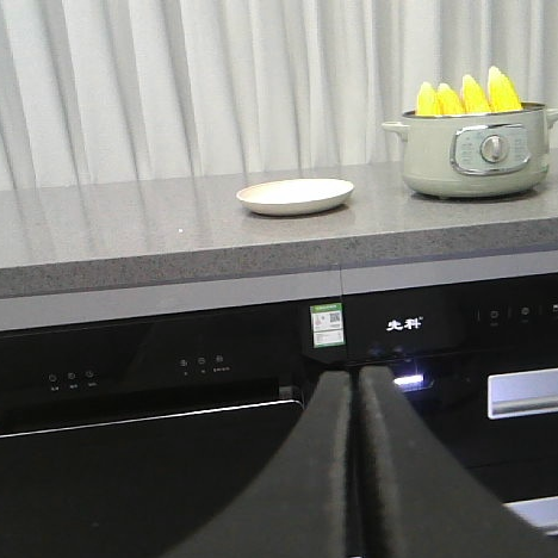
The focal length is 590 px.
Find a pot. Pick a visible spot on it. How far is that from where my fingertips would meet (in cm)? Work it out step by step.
Where the fingertips would meet: at (350, 408), depth ~ 12.0 cm
Pot: at (476, 154), depth ~ 89.0 cm
Ahead = object depth - fingertip depth = 89.0 - 12.0 = 77.0 cm
Right of the fingertips ~ 19.1 cm
Down from the fingertips ~ -19.1 cm
Total distance = sqrt(ahead**2 + right**2 + down**2) = sqrt(77.0**2 + 19.1**2 + (-19.1)**2) = 81.6 cm
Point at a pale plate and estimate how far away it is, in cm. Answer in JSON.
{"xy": [290, 203], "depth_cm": 90.2}
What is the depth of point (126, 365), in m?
0.82
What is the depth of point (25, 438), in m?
0.82
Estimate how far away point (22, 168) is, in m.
1.35
